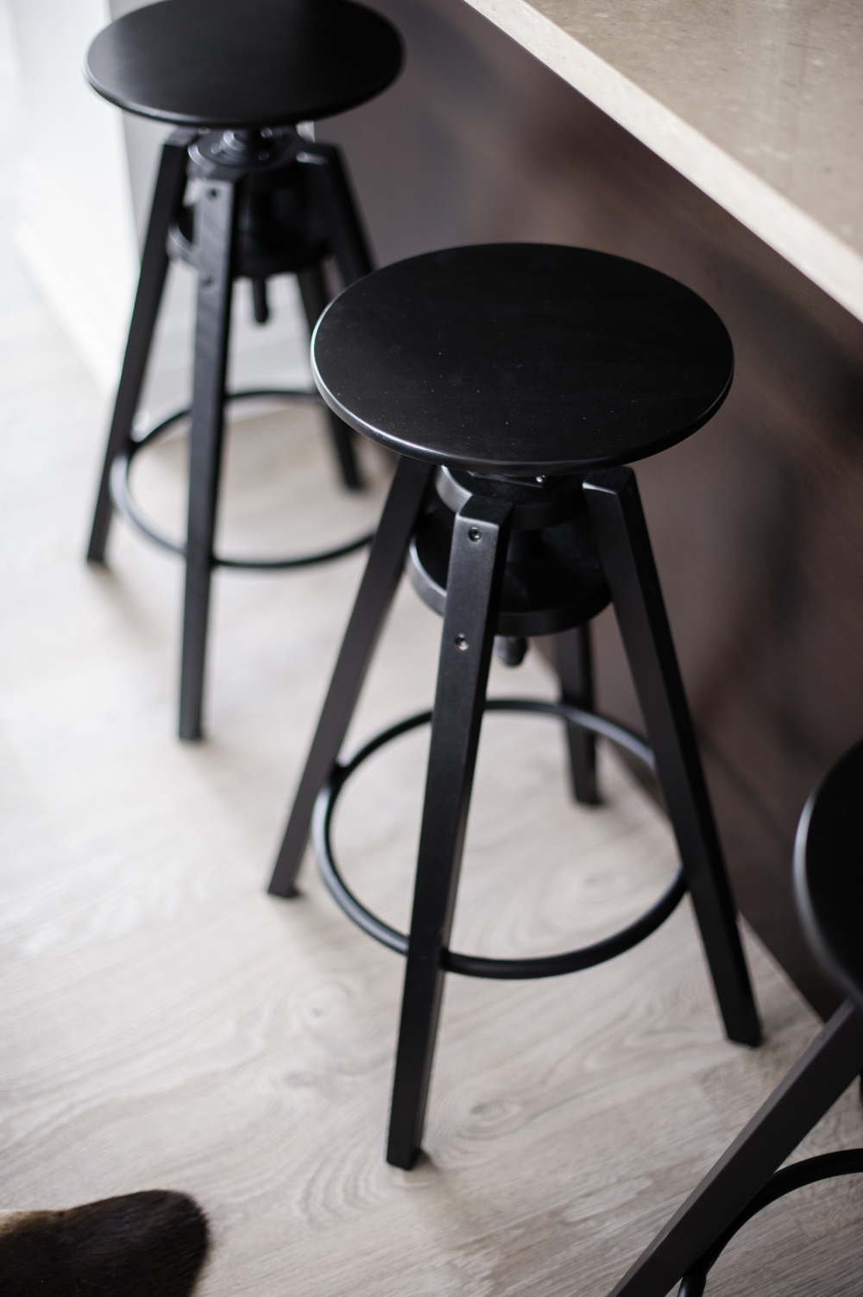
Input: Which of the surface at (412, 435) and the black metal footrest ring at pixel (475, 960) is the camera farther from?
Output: black metal footrest ring at pixel (475, 960)
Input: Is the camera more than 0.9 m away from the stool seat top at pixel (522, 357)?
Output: Yes
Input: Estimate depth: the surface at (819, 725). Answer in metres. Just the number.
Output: 1.51
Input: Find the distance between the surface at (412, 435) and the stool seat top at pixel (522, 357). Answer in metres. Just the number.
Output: 0.12
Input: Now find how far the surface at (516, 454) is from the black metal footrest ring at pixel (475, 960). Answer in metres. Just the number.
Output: 0.46
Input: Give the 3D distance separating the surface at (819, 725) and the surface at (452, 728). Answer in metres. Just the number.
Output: 0.38
